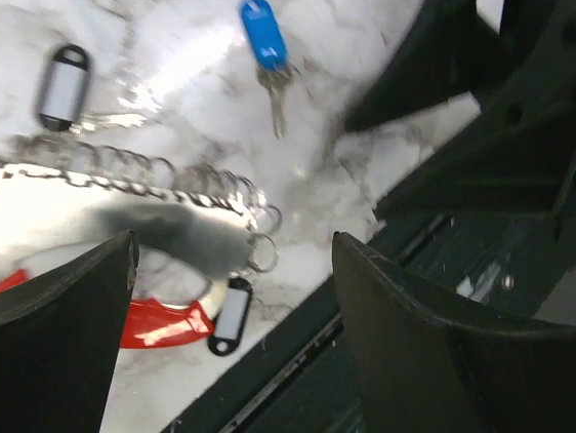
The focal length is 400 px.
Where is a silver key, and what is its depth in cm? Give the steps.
Position in the image: (274, 81)
Opposite edges: (275, 71), (275, 134)
Size in the image = 134 − 71 = 63 px
Physical size ≈ 4.1 cm
Distance from the camera = focal length × physical size ÷ size in the image = 400 × 4.1 ÷ 63 = 26.0 cm
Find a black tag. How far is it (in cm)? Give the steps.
Position in the image: (223, 341)
Opposite edges: (218, 355), (245, 281)
Size in the image = √((245 − 218)² + (355 − 281)²) = 79 px
Physical size ≈ 4.7 cm
Distance from the camera = focal length × physical size ÷ size in the image = 400 × 4.7 ÷ 79 = 23.8 cm
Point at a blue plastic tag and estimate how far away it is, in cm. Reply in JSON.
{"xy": [260, 25], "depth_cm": 25.4}
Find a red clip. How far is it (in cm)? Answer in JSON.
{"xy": [153, 325], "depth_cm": 22.3}
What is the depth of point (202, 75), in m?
0.244
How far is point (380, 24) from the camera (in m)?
0.295
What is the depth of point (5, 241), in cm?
20.3
